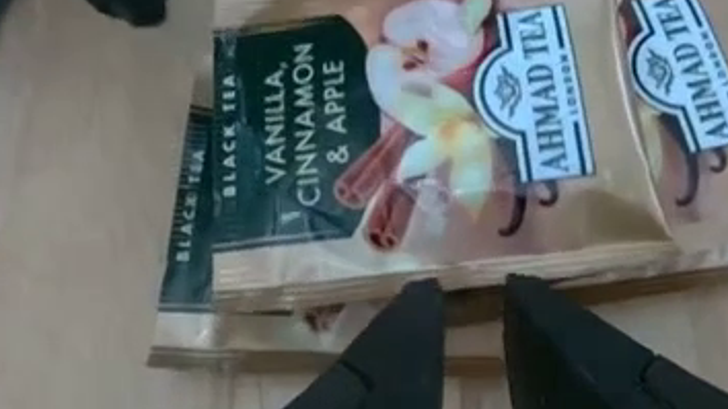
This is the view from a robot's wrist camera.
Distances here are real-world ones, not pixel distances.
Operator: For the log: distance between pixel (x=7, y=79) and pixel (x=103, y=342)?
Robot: 6.7 cm
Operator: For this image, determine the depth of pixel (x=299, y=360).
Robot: 13.3 cm
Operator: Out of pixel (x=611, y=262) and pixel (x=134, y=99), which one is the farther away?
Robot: pixel (x=134, y=99)
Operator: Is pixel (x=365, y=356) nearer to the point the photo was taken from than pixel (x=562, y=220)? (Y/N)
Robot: Y
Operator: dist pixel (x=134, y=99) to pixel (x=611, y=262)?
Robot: 10.9 cm
